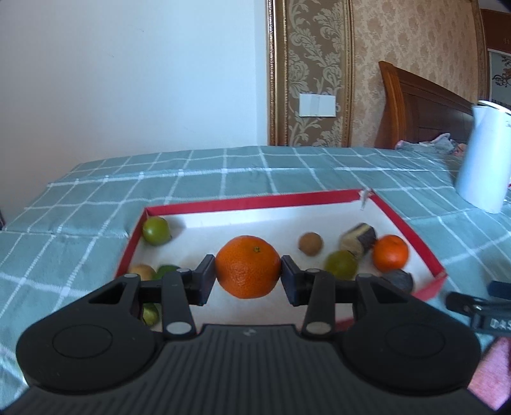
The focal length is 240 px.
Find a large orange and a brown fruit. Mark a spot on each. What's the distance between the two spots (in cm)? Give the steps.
Large orange: pixel (247, 264), depth ≈ 12.8 cm
Brown fruit: pixel (311, 242), depth ≈ 24.6 cm
Difference in the image plane ≈ 6.8 cm
Depth difference = 24.6 - 12.8 = 11.8 cm
Total distance = √(difference in the image plane² + depth difference²) = √(6.8² + 11.8²) = 13.6 cm
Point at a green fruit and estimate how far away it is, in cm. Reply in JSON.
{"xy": [156, 232], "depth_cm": 25.7}
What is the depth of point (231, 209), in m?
0.304
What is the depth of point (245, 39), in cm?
71.2
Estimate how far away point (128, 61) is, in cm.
61.9
